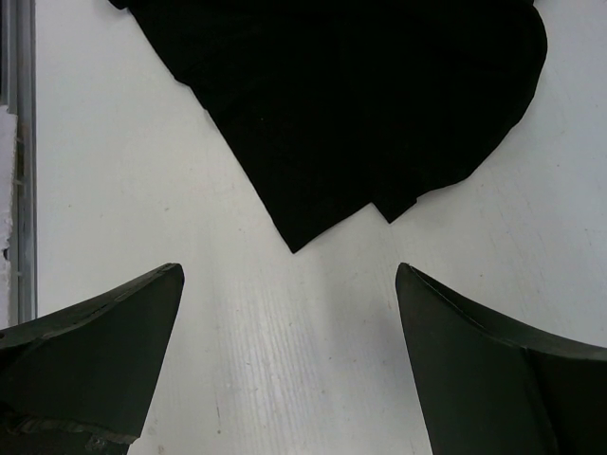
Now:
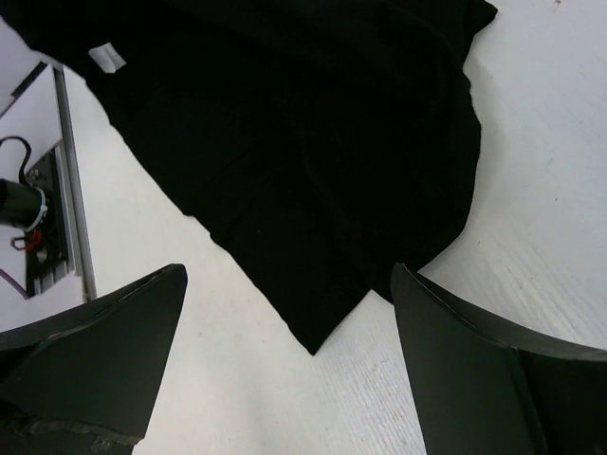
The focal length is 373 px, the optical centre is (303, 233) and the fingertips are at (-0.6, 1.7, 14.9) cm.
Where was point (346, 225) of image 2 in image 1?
[367, 136]
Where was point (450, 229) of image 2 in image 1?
[462, 170]
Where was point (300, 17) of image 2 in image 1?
out of view
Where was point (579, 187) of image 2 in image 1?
[580, 160]
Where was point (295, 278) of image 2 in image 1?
[293, 174]
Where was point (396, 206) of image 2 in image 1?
[421, 132]
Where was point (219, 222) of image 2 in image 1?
[217, 98]
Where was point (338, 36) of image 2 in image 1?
out of view
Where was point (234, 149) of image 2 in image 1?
[254, 27]
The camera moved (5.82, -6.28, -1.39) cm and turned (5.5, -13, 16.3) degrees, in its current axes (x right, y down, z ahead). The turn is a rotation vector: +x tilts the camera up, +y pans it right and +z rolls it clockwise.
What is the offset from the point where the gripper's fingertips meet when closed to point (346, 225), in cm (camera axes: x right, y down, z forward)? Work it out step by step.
Same point in image 1: (367, 136)
Lens distortion: small
Without the rotation = (367, 136) rotated by (-5.5, 13, -16.3) degrees = (429, 142)
Shift in x = 429 - 346 = 83 px
Pixels from centre = 429 - 303 = 126 px
Depth = (focal length * move right - pixels from centre * move ahead) / shift = (373 * 5.82 - 126 * (-1.39)) / 83 = (2170.86 - (-175.14)) / 83 = 2346 / 83 = 28.3 cm
Right of the camera = (x - centre x) * depth / focal length = (346 - 303) * 28.3 / 373 = 3.3 cm
Down from the camera = (y - centre y) * depth / focal length = (225 - 233) * 28.3 / 373 = -0.6 cm
From the fingertips = (right, down, depth) - fingertips = (3.3, -0.6, 28.3) - (-0.6, 1.7, 14.9) = (3.9, -2.3, 13.4) cm
Is that point where the fingertips would close? no
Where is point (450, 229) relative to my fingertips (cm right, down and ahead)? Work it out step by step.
Same point in image 1: (462, 170)
Lens distortion: small
Without the rotation = (462, 170) rotated by (-5.5, 13, -16.3) degrees = (546, 141)
Shift in x = 546 - 450 = 96 px
Pixels from centre = 546 - 303 = 243 px
Depth = (focal length * move right - pixels from centre * move ahead) / shift = (373 * 5.82 - 243 * (-1.39)) / 96 = (2170.86 - (-337.77)) / 96 = 2508.63 / 96 = 26.1 cm
Right of the camera = (x - centre x) * depth / focal length = (450 - 303) * 26.1 / 373 = 10.3 cm
Down from the camera = (y - centre y) * depth / focal length = (229 - 233) * 26.1 / 373 = -0.3 cm
From the fingertips = (right, down, depth) - fingertips = (10.3, -0.3, 26.1) - (-0.6, 1.7, 14.9) = (10.9, -2.0, 11.2) cm
Is that point where the fingertips would close? no
